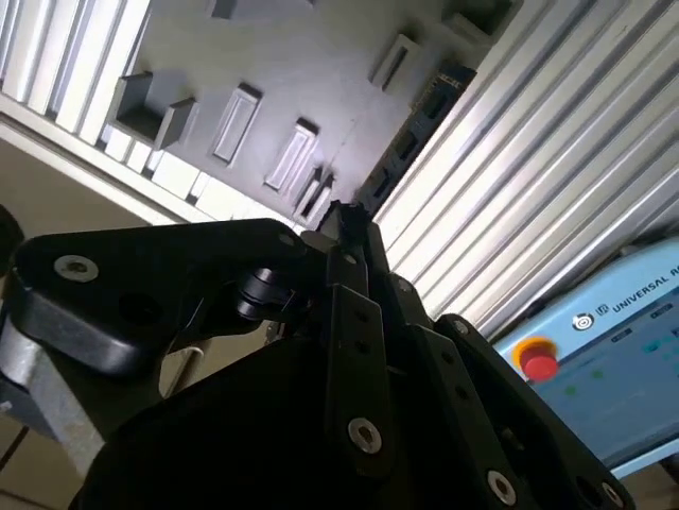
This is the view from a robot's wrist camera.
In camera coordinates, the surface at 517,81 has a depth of 294 millimeters.
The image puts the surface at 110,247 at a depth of 79 millimeters.
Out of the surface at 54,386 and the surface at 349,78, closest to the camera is the surface at 54,386.
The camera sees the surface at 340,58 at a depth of 286 millimeters.
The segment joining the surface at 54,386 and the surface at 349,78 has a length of 273 millimeters.
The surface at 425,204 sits 340 millimeters from the camera.
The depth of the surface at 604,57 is 285 millimeters.
